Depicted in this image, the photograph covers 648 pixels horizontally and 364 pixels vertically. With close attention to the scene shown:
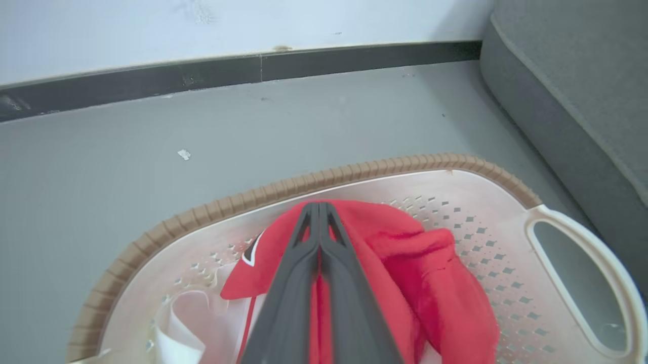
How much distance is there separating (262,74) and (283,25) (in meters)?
0.078

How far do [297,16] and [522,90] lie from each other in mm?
342

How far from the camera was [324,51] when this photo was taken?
1.238 ft

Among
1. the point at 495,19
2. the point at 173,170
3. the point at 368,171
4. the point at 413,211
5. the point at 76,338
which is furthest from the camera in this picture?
the point at 495,19

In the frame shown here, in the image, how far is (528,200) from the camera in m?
0.166

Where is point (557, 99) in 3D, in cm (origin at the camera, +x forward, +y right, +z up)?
(31.3, 30.8, 10.0)

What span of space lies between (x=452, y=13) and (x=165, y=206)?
1.647 feet

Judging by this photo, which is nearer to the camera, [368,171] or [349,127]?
[368,171]

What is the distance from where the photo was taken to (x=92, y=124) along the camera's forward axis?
297mm

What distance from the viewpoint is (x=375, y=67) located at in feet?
1.440

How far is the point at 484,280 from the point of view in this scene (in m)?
0.209

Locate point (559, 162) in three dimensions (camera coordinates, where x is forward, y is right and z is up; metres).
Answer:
(0.350, 0.346, 0.020)

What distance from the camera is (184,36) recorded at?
289 mm

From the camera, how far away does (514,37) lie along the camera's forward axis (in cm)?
34.1

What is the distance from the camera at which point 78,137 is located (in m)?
0.286

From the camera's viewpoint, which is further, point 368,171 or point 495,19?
point 495,19

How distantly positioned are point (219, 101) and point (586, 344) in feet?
1.414

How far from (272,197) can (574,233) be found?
0.621 feet

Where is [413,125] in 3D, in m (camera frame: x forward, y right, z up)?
(0.392, 0.142, 0.079)

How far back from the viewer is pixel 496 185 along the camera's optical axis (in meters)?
0.173

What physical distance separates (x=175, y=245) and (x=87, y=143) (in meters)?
0.274

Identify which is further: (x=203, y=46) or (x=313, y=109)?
(x=313, y=109)

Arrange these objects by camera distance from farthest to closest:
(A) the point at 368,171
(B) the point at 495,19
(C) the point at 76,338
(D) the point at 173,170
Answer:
(B) the point at 495,19
(D) the point at 173,170
(A) the point at 368,171
(C) the point at 76,338
